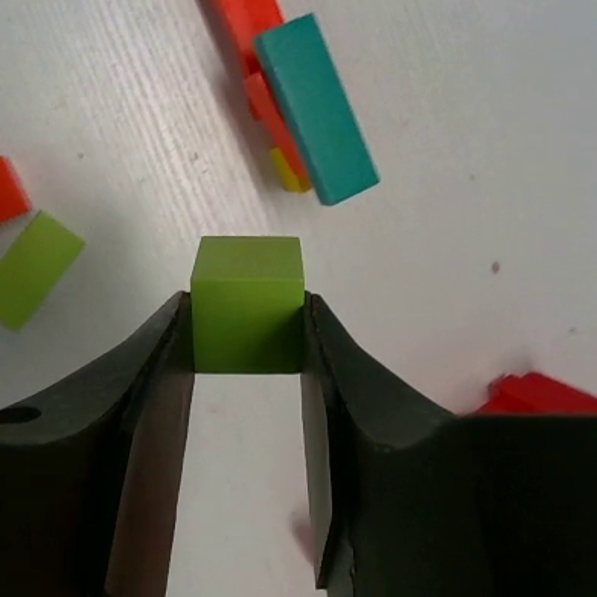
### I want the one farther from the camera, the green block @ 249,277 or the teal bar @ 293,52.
That's the teal bar.

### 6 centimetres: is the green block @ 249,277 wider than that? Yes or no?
no

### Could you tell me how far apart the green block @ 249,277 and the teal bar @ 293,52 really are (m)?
Best guess: 0.136 metres.

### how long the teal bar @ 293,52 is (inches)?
It measures roughly 2.9 inches.

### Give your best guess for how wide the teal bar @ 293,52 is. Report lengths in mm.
Best guess: 26 millimetres.

